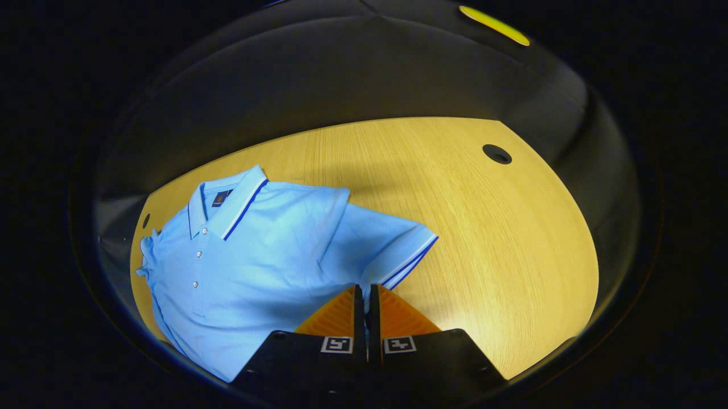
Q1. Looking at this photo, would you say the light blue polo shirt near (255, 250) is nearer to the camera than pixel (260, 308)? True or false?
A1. false

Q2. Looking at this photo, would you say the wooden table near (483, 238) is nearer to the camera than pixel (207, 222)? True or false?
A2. true

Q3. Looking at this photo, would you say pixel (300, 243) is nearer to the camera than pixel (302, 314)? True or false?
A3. false

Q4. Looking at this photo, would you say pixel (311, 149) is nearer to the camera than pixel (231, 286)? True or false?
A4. false

